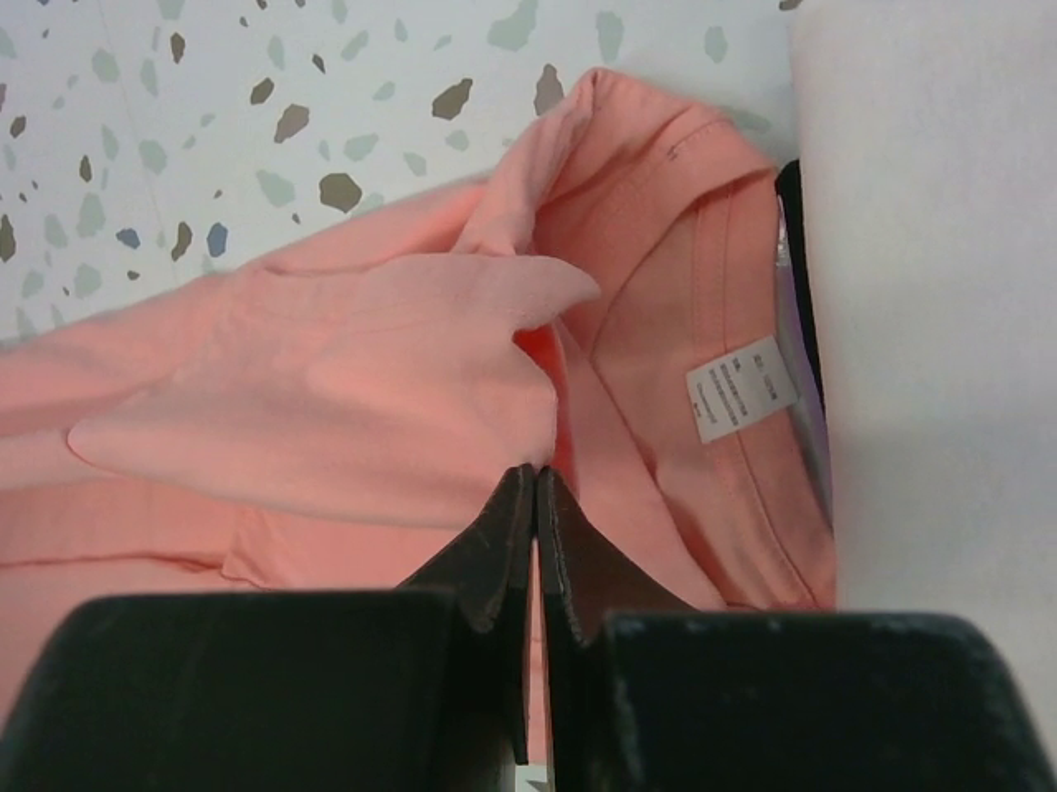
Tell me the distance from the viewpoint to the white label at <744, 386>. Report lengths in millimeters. 221 millimeters
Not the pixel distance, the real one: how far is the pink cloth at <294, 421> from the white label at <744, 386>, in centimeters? 16.9 centimeters
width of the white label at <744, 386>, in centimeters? 3.3 centimeters
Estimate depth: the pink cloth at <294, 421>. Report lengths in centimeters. 25.3 centimeters
